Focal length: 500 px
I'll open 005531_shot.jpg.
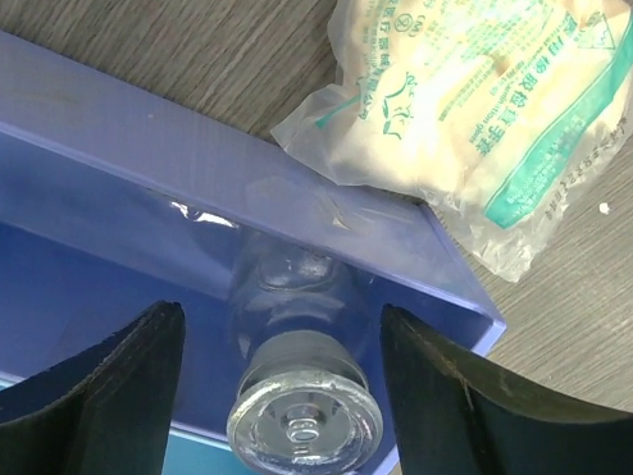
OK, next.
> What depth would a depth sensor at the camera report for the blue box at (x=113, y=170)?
10.9 cm
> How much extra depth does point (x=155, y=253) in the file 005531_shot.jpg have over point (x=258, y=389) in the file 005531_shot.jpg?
8.3 cm
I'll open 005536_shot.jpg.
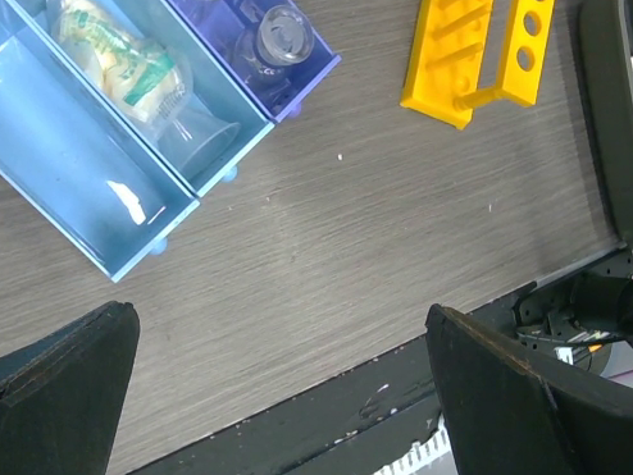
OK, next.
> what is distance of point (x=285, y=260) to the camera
43.8 cm
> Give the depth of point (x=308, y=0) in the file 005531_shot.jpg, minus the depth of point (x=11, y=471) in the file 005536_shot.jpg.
8.1 cm
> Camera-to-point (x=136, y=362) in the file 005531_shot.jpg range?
9.9 cm
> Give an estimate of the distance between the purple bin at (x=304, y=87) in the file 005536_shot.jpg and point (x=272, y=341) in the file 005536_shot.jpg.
21.1 cm
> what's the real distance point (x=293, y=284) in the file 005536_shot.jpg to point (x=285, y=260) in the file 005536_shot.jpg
2.3 cm
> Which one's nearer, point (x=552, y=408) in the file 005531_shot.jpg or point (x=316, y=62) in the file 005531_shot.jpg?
Point (x=552, y=408) in the file 005531_shot.jpg
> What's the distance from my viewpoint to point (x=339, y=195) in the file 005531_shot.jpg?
16.2 cm
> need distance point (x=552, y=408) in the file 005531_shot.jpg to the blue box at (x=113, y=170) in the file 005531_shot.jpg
9.5 cm
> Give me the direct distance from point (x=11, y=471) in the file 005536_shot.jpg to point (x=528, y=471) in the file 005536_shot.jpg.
8.7 cm
